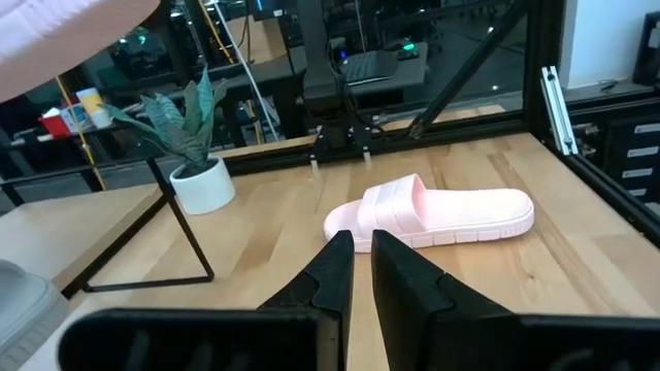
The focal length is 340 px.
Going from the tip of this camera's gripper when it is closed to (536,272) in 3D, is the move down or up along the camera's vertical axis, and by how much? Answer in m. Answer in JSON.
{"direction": "down", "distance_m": 0.066}

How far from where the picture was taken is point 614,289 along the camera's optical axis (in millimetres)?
304

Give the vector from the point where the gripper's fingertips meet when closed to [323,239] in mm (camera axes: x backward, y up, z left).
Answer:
(-367, -52, 24)

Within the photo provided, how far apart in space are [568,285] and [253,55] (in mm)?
1151

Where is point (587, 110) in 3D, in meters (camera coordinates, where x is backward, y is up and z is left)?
(-0.614, 0.147, -0.473)

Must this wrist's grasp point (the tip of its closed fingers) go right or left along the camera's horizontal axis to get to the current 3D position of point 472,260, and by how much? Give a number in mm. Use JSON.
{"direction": "right", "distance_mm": 149}

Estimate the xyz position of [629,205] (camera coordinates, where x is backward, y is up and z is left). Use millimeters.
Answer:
(-388, -19, -349)

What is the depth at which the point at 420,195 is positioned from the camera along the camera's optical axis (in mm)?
434

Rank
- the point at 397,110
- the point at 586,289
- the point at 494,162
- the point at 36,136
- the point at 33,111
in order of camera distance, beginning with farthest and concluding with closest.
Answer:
1. the point at 33,111
2. the point at 36,136
3. the point at 397,110
4. the point at 494,162
5. the point at 586,289

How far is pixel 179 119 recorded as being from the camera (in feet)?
1.977

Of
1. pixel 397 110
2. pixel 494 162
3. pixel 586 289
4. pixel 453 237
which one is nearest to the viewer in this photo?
pixel 586 289

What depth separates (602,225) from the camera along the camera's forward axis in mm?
379

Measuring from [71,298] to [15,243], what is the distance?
0.211 metres

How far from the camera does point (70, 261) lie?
0.880 ft

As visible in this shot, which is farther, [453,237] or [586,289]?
[453,237]

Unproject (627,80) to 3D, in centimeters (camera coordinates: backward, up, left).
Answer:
(-289.4, 95.5, -258.2)

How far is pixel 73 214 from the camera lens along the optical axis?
1.153 ft

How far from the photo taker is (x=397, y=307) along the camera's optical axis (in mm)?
77

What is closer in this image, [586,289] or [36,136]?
[586,289]

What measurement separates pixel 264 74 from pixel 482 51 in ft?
2.232

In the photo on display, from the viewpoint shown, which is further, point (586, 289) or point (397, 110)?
point (397, 110)

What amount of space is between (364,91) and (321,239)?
60.1 centimetres

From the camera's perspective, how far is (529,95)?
0.611 meters

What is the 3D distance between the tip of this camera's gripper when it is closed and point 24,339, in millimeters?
173

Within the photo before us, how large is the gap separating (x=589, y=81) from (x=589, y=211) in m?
3.410

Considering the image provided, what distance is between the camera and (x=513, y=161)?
551mm

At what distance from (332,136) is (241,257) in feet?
1.040
